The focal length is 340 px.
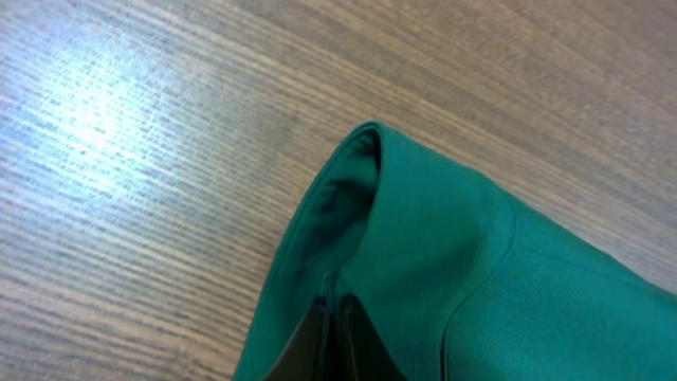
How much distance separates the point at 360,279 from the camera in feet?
0.431

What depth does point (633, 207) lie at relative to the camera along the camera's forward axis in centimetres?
18.5

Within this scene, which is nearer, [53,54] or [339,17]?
[53,54]

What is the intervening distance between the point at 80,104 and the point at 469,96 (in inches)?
6.14

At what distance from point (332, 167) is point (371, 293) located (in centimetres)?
5.1

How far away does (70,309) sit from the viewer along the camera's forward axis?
4.27 inches

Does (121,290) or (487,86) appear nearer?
(121,290)

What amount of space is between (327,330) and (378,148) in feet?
0.275

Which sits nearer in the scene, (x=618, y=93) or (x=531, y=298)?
(x=531, y=298)

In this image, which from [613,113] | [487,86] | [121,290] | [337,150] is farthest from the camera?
[613,113]

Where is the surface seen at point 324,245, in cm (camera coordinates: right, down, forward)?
(-0.6, 2.0, 13.0)

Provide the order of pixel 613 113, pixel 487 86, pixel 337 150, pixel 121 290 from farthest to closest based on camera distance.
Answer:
pixel 613 113 > pixel 487 86 > pixel 337 150 > pixel 121 290

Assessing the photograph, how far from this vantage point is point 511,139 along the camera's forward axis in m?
0.165

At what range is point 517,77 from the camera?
0.558 ft

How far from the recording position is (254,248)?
126 mm

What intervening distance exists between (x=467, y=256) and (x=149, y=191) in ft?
0.415

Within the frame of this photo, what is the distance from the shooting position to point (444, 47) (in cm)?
15.9

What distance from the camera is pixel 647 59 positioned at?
19.9 cm

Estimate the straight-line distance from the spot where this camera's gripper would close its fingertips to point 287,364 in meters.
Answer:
0.037

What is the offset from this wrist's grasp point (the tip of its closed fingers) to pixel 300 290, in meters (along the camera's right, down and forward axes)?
(-0.013, 0.003, 0.031)

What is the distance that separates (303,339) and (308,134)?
0.282 feet

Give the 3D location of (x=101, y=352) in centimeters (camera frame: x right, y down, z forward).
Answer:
(-7.7, 5.2, 11.0)

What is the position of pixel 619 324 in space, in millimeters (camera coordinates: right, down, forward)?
(136, 65, 165)

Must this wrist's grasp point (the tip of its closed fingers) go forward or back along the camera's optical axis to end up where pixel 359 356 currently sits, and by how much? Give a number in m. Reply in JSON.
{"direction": "back", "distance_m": 0.033}

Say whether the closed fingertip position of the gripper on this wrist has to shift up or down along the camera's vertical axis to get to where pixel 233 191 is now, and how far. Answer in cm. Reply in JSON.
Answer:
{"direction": "up", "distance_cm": 3.4}

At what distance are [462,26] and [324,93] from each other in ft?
0.261

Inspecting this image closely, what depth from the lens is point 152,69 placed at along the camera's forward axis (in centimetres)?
12.2
